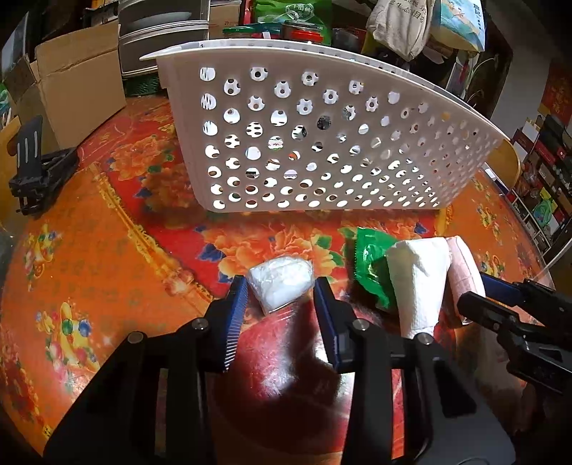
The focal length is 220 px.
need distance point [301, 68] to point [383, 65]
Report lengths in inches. 10.3 inches.
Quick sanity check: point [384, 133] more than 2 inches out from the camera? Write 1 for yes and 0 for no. 1
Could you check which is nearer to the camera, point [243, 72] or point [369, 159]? Point [243, 72].
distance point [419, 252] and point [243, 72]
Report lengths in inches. 5.2 inches.
